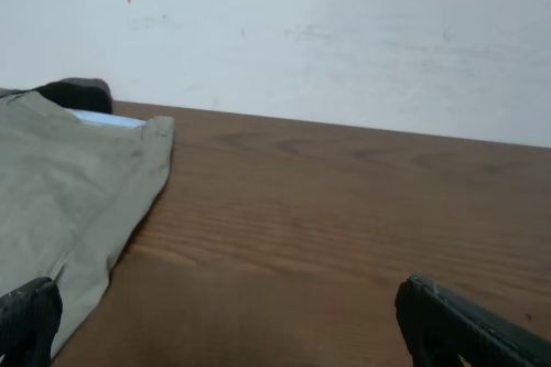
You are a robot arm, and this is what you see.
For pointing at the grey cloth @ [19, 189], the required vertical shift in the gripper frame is down.
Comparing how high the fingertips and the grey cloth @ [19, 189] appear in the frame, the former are lower.
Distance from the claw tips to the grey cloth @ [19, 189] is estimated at 29.5 cm.
